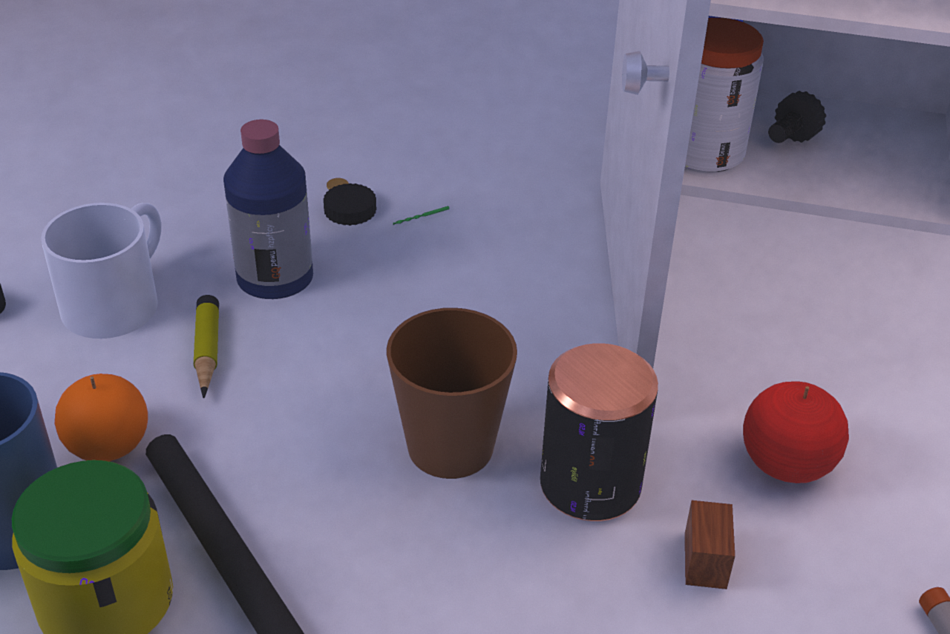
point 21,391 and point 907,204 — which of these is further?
point 907,204

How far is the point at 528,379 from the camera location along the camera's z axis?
3.265 ft

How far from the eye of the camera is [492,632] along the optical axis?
81.3 cm

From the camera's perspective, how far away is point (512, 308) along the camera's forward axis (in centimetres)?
106.2

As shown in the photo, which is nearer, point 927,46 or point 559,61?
point 927,46

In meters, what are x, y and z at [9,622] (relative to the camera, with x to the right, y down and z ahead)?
(-0.303, 0.198, 0.811)

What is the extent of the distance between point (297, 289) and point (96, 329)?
0.17 meters

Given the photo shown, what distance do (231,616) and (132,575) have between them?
0.09 metres

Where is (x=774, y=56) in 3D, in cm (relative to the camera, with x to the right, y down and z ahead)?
(31.2, -27.1, 130.0)

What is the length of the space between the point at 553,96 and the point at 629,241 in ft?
1.30

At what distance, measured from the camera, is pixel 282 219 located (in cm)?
101.4

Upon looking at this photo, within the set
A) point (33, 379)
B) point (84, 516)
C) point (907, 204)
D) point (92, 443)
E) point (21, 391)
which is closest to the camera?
point (84, 516)

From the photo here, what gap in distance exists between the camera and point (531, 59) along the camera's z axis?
138.8cm

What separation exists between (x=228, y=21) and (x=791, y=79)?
2.088 ft

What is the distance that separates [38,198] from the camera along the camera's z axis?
3.831 ft

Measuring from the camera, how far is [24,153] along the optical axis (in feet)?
4.02

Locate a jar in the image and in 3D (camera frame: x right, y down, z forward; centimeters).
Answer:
(725, 96), at (22.9, -20.2, 114.1)

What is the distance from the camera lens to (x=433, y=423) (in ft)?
2.84
